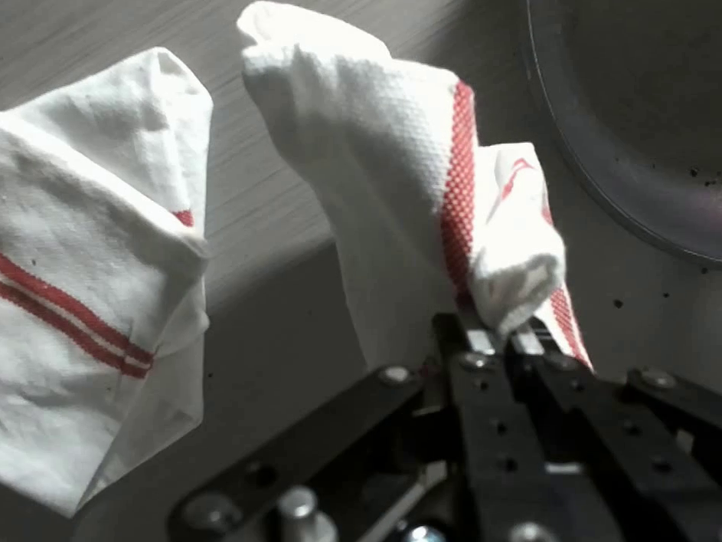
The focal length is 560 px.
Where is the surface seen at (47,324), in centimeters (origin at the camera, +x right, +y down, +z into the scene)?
(-17.3, 3.0, 31.8)

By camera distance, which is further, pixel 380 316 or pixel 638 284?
pixel 638 284

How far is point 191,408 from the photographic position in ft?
1.159

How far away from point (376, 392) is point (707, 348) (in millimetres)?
336

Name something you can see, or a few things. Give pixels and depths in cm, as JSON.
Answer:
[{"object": "white cloth", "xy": [379, 142], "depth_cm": 15.3}]

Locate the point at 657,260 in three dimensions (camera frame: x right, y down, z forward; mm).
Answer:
(183, -7, 341)

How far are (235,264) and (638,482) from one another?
0.272 m

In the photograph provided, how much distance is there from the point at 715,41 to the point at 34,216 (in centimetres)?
37.2

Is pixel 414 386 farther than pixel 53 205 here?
No

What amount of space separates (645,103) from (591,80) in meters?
0.034

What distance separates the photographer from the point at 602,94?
0.993 feet

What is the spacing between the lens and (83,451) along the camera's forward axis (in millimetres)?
345

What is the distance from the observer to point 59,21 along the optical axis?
0.293 metres

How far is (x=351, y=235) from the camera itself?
7.05 inches

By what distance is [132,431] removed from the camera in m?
0.354

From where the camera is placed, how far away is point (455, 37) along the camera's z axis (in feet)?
0.957

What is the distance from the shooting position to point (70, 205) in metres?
0.295

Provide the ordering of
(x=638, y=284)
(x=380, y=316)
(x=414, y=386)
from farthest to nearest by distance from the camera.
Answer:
(x=638, y=284) → (x=380, y=316) → (x=414, y=386)
